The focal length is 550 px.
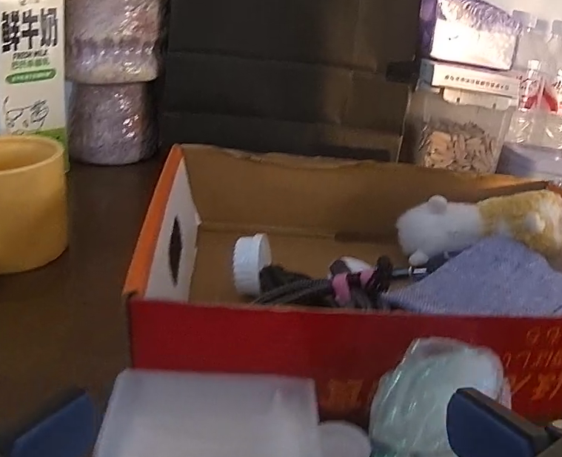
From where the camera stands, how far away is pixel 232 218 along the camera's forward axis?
0.447 meters

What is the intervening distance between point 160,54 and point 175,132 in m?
0.085

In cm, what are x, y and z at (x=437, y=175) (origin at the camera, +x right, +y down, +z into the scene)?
(12.9, -4.5, 44.3)

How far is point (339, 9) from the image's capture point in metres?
0.532

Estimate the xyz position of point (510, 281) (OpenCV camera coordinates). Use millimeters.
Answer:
(144, 32, 325)

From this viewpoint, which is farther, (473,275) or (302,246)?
(302,246)

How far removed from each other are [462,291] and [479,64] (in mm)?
306

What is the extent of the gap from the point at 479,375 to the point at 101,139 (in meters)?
0.483

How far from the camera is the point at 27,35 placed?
0.469 m

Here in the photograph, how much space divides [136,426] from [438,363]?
0.402 feet

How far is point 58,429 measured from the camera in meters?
0.106

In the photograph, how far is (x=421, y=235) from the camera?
1.326ft

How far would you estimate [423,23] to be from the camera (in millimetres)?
529

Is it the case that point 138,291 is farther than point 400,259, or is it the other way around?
point 400,259

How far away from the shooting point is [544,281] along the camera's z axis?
0.322 m

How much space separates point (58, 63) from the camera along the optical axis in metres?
0.502

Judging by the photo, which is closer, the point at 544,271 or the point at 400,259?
the point at 544,271
